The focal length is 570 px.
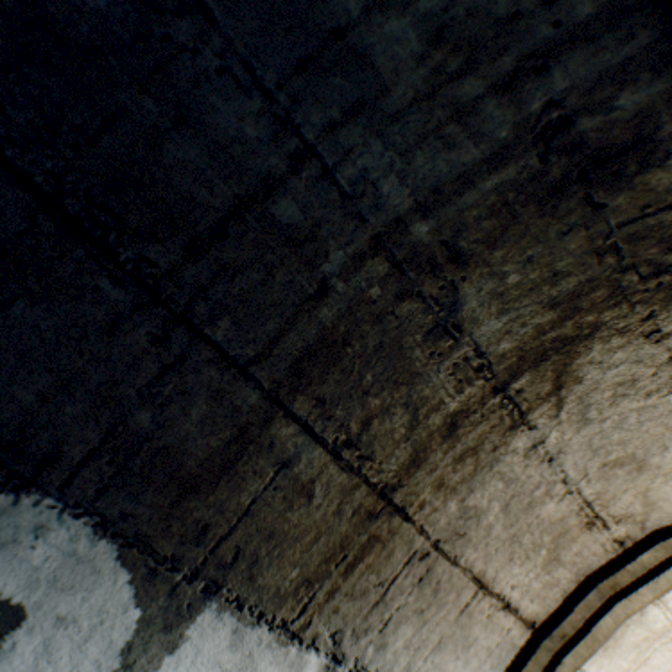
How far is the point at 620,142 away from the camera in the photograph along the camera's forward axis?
895 millimetres

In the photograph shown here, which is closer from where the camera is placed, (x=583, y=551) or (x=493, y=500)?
(x=493, y=500)

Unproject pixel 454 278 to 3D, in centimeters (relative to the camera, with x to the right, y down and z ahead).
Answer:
(21, -10, 103)

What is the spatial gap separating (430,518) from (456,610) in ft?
1.02

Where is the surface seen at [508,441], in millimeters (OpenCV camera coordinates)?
(376, 236, 1268)

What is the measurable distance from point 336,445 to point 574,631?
1.05 m

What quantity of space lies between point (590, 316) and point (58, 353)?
939mm

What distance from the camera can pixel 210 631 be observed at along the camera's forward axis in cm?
104

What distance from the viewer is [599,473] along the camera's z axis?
55.4 inches

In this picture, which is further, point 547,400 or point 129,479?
point 547,400

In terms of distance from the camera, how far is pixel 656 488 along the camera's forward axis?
4.82 feet

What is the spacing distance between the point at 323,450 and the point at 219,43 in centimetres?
69

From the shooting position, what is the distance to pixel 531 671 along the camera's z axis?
1.57 metres

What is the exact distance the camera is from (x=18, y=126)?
72cm

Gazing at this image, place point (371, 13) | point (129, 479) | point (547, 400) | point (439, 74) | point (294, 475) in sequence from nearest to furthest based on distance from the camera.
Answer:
1. point (371, 13)
2. point (439, 74)
3. point (129, 479)
4. point (294, 475)
5. point (547, 400)

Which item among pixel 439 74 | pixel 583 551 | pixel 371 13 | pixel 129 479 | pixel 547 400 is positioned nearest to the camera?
pixel 371 13

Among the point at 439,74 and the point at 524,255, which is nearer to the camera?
the point at 439,74

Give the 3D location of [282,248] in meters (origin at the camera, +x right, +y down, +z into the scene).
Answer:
(-0.09, -0.14, 0.92)

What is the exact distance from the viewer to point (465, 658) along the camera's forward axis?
1467 millimetres

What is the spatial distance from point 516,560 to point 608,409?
1.51ft

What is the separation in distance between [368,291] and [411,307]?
92 millimetres

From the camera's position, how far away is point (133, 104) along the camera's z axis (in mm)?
763

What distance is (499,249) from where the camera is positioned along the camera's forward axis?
1.02m
